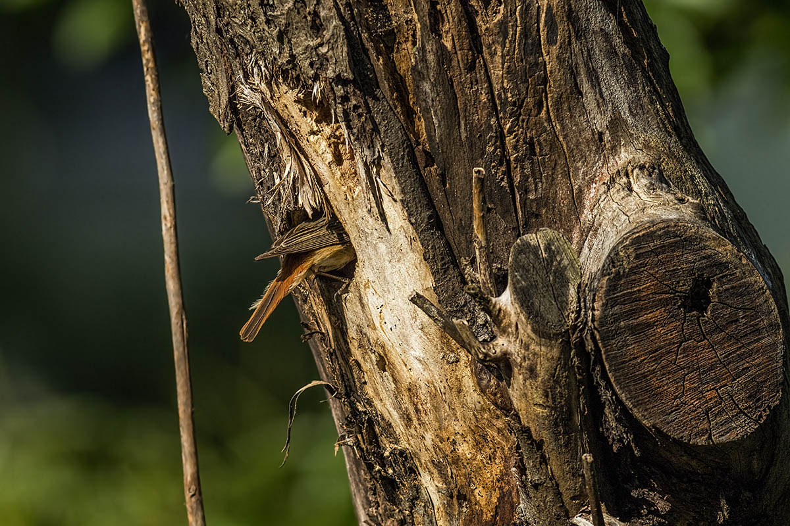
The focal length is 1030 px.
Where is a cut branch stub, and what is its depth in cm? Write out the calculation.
Location: (688, 333)
Endpoints: (640, 225), (736, 438)
Span in pixels = √((736 − 640)² + (438 − 225)²) = 234 px
Physical span ≈ 12.6 cm
Distance from the camera = focal length × physical span ÷ span in pixels = 1030 × 12.6 ÷ 234 = 55.5 cm
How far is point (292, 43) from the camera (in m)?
0.58
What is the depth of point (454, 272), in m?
0.59
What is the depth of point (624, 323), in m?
0.55
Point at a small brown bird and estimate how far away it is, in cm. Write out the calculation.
Location: (299, 264)
Endpoints: (238, 333), (338, 221)
Span in pixels = √((338 − 238)² + (333 − 221)²) = 150 px
Physical span ≈ 9.5 cm
Distance from the camera = focal length × physical span ÷ span in pixels = 1030 × 9.5 ÷ 150 = 65.2 cm
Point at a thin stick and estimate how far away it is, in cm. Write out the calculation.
Location: (479, 233)
Endpoints: (474, 168), (486, 294)
Span in pixels = √((486 − 474)² + (294 − 168)²) = 127 px
Physical span ≈ 7.1 cm
Distance from the camera = focal length × physical span ÷ span in pixels = 1030 × 7.1 ÷ 127 = 57.6 cm
